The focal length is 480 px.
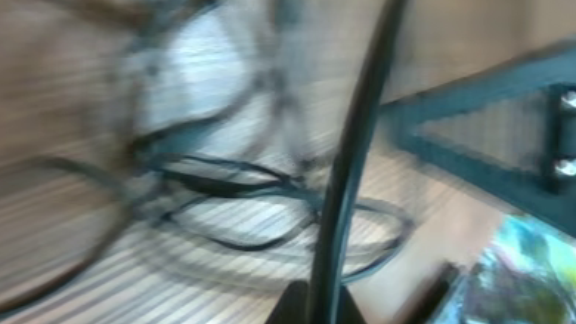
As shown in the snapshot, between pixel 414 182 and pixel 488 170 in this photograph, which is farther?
pixel 414 182

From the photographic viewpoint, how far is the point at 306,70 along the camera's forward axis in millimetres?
302

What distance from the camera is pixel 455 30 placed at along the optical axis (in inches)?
19.67

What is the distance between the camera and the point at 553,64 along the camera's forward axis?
0.144m

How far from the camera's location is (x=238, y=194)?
0.268 m

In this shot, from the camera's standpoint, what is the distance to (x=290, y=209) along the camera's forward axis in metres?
0.308

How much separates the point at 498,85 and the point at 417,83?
0.959 feet

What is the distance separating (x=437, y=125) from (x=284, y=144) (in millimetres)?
139

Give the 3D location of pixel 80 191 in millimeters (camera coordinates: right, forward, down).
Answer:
(-82, 196, 11)

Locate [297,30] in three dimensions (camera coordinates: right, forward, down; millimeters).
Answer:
(6, 290, -80)

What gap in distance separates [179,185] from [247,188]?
48 mm

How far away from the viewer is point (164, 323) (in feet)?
0.786

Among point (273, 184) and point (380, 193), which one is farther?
point (380, 193)

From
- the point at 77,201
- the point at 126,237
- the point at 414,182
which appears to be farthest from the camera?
the point at 414,182

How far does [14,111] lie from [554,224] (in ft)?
0.616

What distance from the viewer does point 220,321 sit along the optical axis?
10.71 inches

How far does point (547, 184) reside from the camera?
0.503 ft

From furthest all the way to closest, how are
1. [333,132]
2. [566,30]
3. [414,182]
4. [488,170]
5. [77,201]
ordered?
[566,30] → [414,182] → [333,132] → [77,201] → [488,170]

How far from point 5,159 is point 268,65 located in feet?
0.467

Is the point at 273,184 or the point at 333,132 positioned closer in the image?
the point at 273,184

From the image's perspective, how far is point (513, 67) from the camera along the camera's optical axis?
0.497 ft

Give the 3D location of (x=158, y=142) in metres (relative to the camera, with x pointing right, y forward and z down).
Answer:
(-0.058, 0.222, -0.009)
